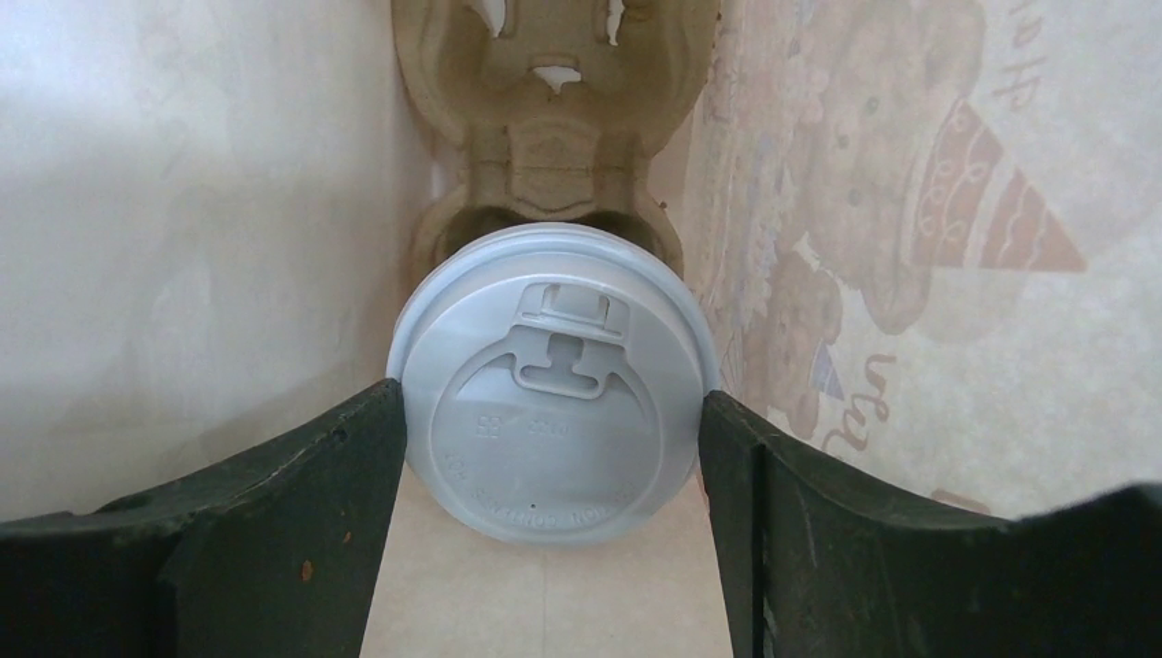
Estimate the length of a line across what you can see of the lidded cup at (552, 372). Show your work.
Actual size ≈ 8.4 cm
Edge pixels: (505, 540), (592, 230)
Size in pixels = √((592 − 505)² + (540 − 230)²) = 322 px
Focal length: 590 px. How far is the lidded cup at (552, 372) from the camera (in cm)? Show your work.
Distance = focal length × actual size ÷ size in pixels = 590 × 8.4 ÷ 322 = 15.4 cm
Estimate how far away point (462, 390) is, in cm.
14.4
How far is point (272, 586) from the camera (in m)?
0.084
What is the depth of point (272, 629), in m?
0.084
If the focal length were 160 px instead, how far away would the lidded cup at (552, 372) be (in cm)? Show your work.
Distance = focal length × actual size ÷ size in pixels = 160 × 8.4 ÷ 322 = 4.2 cm
